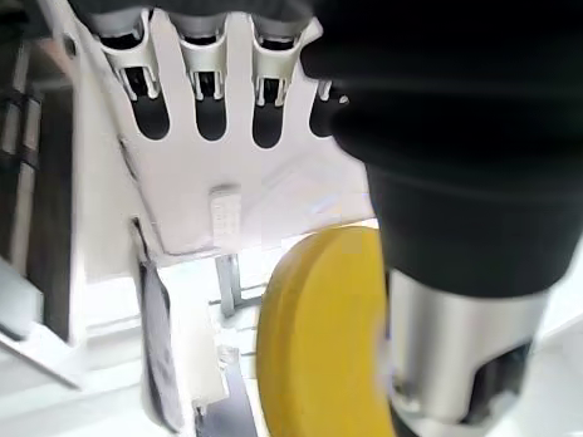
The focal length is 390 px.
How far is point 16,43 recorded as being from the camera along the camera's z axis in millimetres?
363

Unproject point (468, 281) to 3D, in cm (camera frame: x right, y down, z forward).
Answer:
(2.8, 1.0, 6.4)

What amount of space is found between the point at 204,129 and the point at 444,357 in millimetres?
138

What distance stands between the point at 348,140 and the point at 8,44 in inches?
17.17

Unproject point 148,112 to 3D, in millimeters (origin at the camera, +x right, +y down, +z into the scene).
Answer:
(-61, -45, 159)

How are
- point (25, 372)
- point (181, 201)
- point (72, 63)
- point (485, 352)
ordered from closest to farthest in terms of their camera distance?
point (485, 352) → point (25, 372) → point (72, 63) → point (181, 201)

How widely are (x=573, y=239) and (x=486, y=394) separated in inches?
1.32

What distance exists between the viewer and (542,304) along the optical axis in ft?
0.223

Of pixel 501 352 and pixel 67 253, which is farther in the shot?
pixel 67 253

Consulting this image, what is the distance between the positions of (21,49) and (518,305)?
462mm

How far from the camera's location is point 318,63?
61 millimetres

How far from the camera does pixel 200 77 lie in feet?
0.495

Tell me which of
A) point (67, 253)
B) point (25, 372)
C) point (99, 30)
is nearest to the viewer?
point (99, 30)

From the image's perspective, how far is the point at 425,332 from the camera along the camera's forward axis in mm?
72

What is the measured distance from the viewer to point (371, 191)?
0.222 ft

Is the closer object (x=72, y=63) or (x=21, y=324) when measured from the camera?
(x=21, y=324)

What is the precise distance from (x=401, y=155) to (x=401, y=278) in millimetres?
26

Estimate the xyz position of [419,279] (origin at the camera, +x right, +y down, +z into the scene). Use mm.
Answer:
(21, 10, 68)

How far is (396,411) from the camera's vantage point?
3.46 inches

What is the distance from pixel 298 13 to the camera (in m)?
0.078

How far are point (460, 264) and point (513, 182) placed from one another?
0.052 feet

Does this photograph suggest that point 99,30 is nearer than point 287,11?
No

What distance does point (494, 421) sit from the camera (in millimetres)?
80
